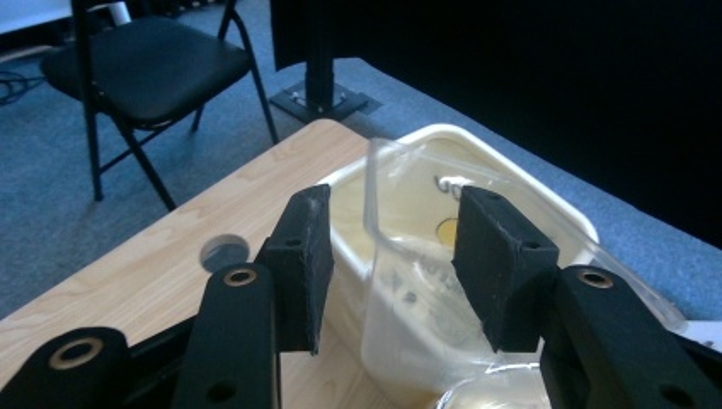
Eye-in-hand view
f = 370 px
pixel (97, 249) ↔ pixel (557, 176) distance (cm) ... 155
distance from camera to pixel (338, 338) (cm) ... 34
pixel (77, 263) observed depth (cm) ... 102
